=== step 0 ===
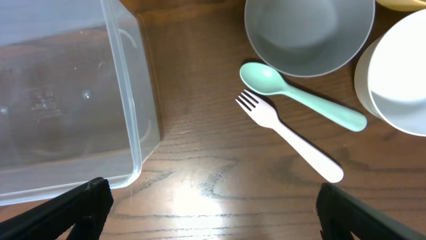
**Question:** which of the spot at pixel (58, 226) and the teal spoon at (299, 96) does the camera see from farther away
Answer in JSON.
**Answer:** {"value": "teal spoon at (299, 96)"}

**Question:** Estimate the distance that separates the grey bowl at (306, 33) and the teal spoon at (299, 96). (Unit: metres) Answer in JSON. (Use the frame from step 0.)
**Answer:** {"value_m": 0.07}

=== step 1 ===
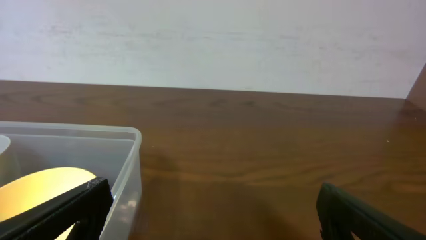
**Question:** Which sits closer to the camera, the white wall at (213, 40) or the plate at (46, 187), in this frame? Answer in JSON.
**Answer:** {"value": "plate"}

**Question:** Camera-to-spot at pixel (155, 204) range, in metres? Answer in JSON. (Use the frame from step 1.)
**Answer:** {"value_m": 0.28}

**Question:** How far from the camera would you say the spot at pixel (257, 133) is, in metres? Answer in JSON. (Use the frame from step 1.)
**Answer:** {"value_m": 0.44}

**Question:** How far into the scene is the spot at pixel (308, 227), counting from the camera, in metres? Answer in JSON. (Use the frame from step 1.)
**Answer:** {"value_m": 0.26}

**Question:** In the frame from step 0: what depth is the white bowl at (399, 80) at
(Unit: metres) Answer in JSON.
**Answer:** {"value_m": 0.25}

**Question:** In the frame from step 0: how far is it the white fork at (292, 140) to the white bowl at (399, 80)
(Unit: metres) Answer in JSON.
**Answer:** {"value_m": 0.14}

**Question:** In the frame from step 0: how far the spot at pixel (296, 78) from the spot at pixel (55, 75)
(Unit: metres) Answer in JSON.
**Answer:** {"value_m": 0.30}

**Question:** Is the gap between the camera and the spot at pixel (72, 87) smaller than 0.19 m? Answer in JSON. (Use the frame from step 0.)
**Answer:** {"value": false}

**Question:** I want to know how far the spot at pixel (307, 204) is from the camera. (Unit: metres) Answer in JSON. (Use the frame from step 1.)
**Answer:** {"value_m": 0.29}

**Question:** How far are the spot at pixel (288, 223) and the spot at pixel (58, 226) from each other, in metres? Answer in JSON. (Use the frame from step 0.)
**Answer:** {"value_m": 0.27}

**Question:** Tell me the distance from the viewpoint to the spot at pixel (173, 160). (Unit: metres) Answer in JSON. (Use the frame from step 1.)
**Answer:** {"value_m": 0.36}

